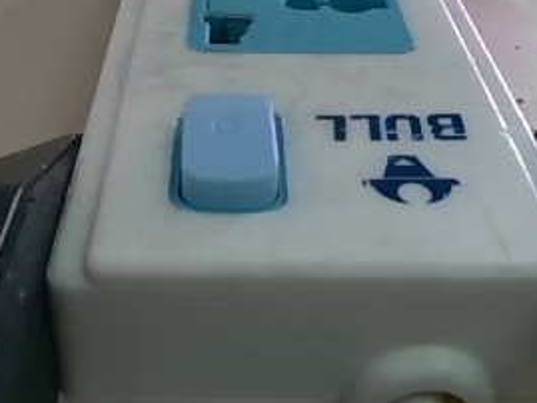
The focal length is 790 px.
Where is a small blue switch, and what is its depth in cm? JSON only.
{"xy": [230, 170], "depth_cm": 8.6}
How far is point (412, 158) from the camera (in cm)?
9.3
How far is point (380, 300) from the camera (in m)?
0.08
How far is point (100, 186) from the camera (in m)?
0.09
